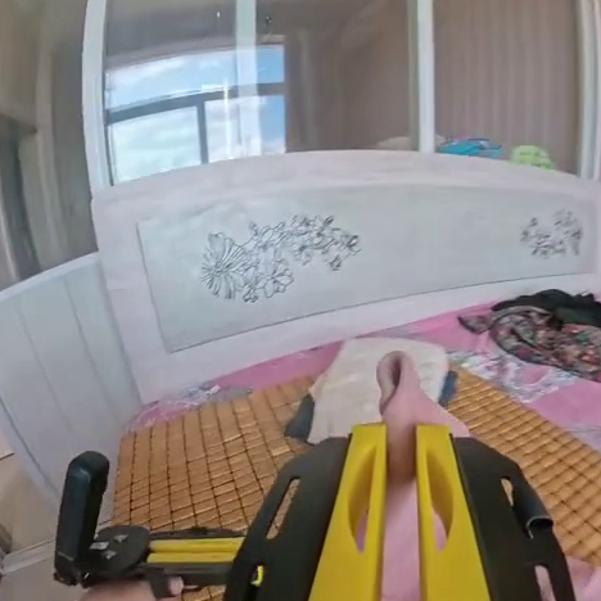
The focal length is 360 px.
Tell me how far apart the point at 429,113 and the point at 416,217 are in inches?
14.45

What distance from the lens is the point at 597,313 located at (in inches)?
35.80

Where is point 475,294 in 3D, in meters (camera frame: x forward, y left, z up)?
(1.123, -0.570, 0.043)

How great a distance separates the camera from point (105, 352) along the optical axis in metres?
0.97

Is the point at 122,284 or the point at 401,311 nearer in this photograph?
the point at 122,284

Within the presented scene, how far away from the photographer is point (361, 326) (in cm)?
102.8

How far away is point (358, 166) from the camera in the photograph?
37.79 inches

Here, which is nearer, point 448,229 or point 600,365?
point 600,365

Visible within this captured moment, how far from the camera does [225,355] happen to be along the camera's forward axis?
93.2 centimetres

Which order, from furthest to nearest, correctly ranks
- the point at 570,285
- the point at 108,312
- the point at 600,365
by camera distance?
the point at 570,285
the point at 108,312
the point at 600,365

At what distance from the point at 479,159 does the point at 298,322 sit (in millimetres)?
761

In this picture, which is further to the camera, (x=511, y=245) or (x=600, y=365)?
(x=511, y=245)

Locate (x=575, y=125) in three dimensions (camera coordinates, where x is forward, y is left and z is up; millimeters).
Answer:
(1309, -1144, 921)

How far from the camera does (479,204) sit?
107.7cm

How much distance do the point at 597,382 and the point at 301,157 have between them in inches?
36.30

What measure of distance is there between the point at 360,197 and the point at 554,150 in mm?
1050

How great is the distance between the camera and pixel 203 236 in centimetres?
88.5

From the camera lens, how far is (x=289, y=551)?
6.5cm

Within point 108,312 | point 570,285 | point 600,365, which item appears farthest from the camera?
point 570,285

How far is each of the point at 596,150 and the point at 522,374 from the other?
1.27 m

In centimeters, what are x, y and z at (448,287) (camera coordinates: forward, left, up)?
(109.1, -45.6, 5.9)

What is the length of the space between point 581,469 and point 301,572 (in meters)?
0.63

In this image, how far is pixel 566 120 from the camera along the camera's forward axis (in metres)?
1.30
